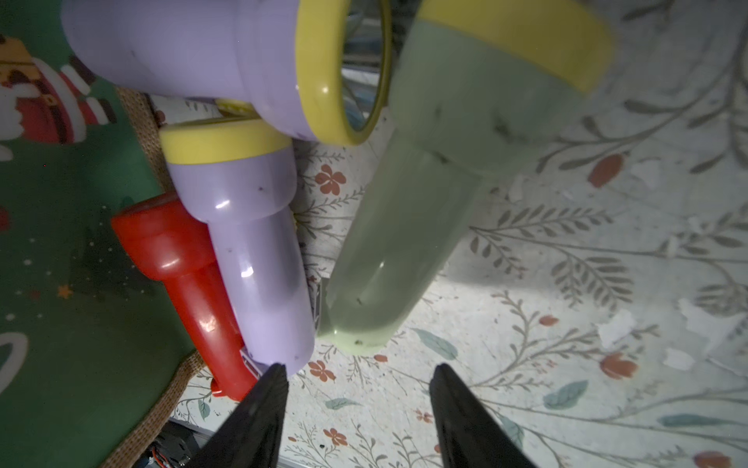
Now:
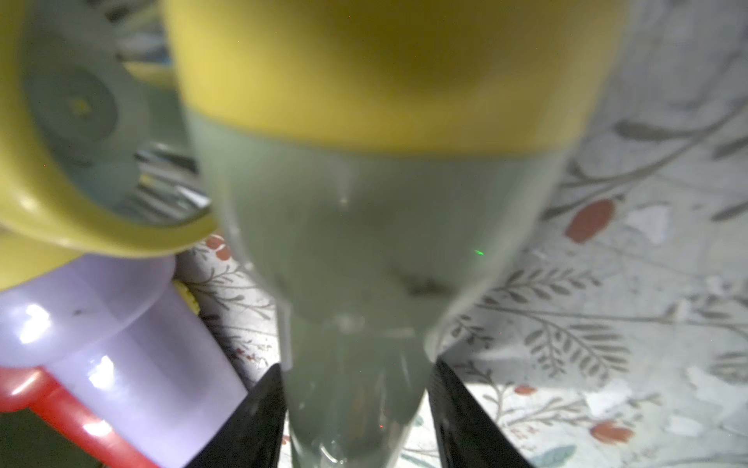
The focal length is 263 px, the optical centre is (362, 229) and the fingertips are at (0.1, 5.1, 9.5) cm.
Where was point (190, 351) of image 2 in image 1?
[294, 256]
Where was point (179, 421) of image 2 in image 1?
[274, 310]
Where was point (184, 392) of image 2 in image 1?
[286, 286]
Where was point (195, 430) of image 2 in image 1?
[280, 323]
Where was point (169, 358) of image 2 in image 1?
[283, 253]
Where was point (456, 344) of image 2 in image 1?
[497, 273]
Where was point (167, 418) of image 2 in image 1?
[268, 304]
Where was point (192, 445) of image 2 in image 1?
[275, 335]
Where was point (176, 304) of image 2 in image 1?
[289, 219]
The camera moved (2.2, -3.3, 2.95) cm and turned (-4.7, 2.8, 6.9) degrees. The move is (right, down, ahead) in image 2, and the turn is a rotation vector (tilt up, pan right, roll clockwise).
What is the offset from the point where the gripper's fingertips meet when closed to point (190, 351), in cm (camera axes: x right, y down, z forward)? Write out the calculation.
Same point in image 1: (294, 256)
Lens distortion: small
With the camera's turn undone = (294, 256) rotated by (4.7, -2.8, -6.9) degrees = (283, 243)
Shift in y = 243 − 351 = -108 px
Pixels from centre = 243 − 229 = 14 px
Depth = (focal length × move down − pixels from centre × move ahead) ÷ shift = (263 × (-3.3) − 14 × 2.95) ÷ (-108) = (-867.9 − 41.3) ÷ (-108) = -909.2 ÷ (-108) = 8.4 cm
Right of the camera ≈ -5.5 cm
Down from the camera ≈ 3.7 cm
Offset = (right, down, depth) − fingertips = (-5.5, 3.7, 8.4) − (0.1, 5.1, 9.5) = (-5.6, -1.4, -1.1) cm
Between the fingers? no
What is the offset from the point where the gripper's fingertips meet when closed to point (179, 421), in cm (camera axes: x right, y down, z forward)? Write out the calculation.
Same point in image 1: (274, 310)
Lens distortion: small
With the camera's turn undone = (274, 310) rotated by (4.7, -2.8, -6.9) degrees = (271, 299)
Shift in y = 299 − 421 = -122 px
Pixels from centre = 299 − 229 = 70 px
Depth = (focal length × move down − pixels from centre × move ahead) ÷ shift = (263 × (-3.3) − 70 × 2.95) ÷ (-122) = (-867.9 − 206.5) ÷ (-122) = -1074.4 ÷ (-122) = 8.8 cm
Right of the camera ≈ -6.1 cm
Down from the camera ≈ 6.0 cm
Offset = (right, down, depth) − fingertips = (-6.1, 6.0, 8.8) − (0.1, 5.1, 9.5) = (-6.2, 0.9, -0.7) cm
Between the fingers? no
